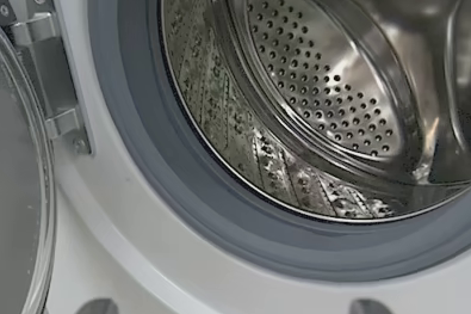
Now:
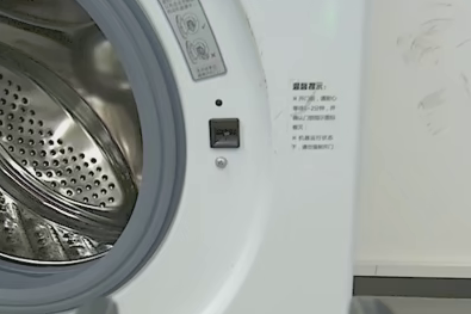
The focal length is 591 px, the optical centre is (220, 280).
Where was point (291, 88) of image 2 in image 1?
out of view
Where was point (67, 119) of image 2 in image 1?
[350, 52]
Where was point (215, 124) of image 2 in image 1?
out of view
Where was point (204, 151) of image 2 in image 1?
out of view
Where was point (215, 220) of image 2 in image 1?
out of view
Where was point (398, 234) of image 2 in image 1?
out of view
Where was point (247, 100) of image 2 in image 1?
out of view
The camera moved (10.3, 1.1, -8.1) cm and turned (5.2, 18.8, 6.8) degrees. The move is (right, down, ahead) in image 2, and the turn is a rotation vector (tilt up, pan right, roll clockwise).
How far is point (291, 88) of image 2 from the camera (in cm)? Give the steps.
Same point in image 1: out of view, so can't triangulate
Depth by eye ≈ 39.7 cm
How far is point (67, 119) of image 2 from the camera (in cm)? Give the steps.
Same point in image 1: (350, 52)
Lens distortion: small
Corrected for the turn = (350, 52) rotated by (-5.2, -18.8, -6.8) degrees = (129, 112)
Parallax in x = 129 - 67 = 62 px
Pixels from centre = 129 - 220 = -91 px
Depth = (focal length × move right - pixels from centre × move ahead) / parallax = (591 × 10.3 - (-91) × (-8.1)) / 62 = (6087.3 - 737.1) / 62 = 5350.2 / 62 = 86.3 cm
